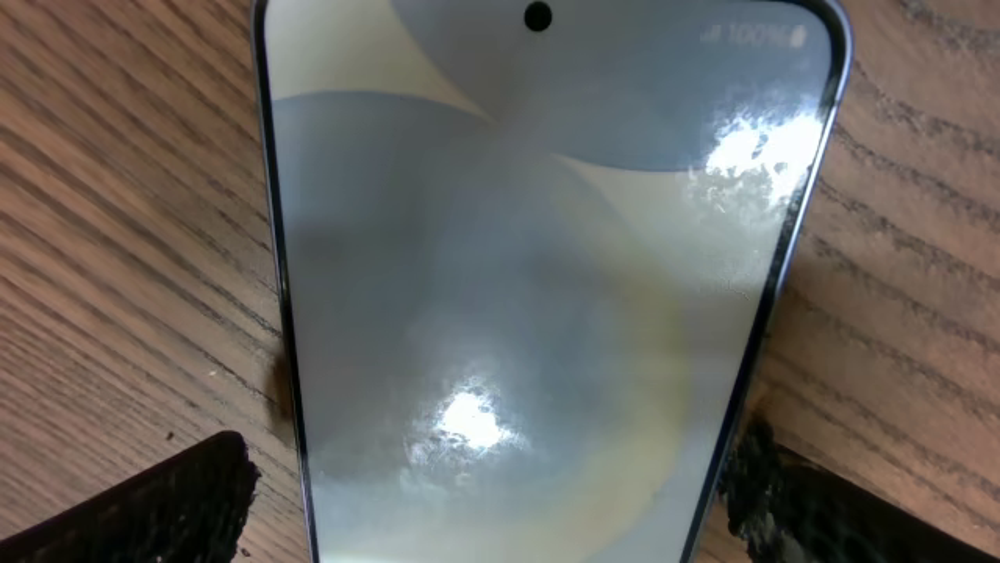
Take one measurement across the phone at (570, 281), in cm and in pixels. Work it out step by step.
Physical size ≈ 7.9 cm
Opposite edges: (280, 281), (782, 281)
Apparent size = 782 − 280 = 502 px
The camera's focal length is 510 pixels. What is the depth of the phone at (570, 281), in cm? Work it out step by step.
Distance from the camera = focal length × physical size ÷ apparent size = 510 × 7.9 ÷ 502 = 8.0 cm
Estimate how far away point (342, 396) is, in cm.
8.8
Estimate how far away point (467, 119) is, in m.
0.067
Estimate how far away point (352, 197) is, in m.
0.074
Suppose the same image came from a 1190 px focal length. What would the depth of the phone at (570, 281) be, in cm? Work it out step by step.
Distance from the camera = focal length × physical size ÷ apparent size = 1190 × 7.9 ÷ 502 = 18.7 cm
